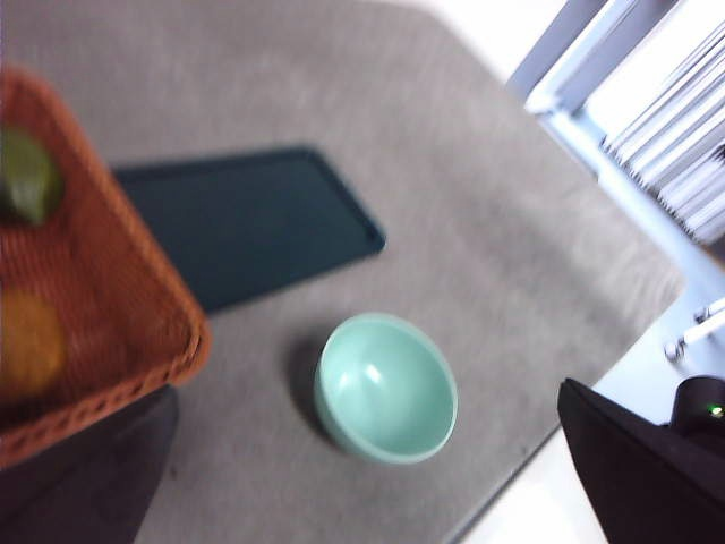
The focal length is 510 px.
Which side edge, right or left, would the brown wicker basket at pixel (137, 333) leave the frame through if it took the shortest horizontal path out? Left
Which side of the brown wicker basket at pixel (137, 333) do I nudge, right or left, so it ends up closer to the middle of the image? Left
